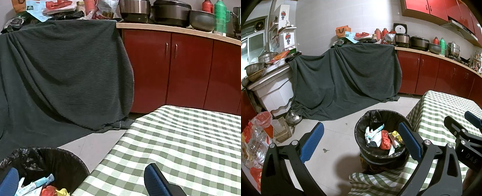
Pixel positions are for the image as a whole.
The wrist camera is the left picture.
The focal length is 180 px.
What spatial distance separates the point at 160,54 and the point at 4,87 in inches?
48.74

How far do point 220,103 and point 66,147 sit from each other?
128.1cm

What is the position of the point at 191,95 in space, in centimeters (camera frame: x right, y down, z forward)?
(56.7, -3.1, 136.1)

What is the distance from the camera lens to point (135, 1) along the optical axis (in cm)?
124.4

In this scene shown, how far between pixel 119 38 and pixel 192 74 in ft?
1.963

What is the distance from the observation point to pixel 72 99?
1.367m

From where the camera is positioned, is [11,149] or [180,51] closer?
[11,149]

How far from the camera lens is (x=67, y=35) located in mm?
1233

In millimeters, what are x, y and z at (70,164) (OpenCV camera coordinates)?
(-107, 146, 366)

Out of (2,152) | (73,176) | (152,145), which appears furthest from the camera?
(2,152)

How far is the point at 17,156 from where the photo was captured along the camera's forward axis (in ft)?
1.136

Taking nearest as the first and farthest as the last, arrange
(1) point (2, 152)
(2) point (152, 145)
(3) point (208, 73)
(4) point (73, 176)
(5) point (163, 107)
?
(2) point (152, 145), (4) point (73, 176), (5) point (163, 107), (1) point (2, 152), (3) point (208, 73)

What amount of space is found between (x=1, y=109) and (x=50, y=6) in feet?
3.238

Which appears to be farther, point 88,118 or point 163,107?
point 88,118

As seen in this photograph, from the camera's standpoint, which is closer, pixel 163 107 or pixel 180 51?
pixel 163 107

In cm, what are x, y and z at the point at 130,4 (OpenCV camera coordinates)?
(11.0, -71.4, 125.9)

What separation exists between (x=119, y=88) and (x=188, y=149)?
1.080m

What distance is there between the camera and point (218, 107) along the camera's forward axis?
1372 mm

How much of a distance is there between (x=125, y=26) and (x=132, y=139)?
3.384 feet

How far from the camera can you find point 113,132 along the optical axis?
134.7cm

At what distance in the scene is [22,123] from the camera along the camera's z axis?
1.289m

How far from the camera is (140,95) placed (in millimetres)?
1400

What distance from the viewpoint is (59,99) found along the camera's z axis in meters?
1.361
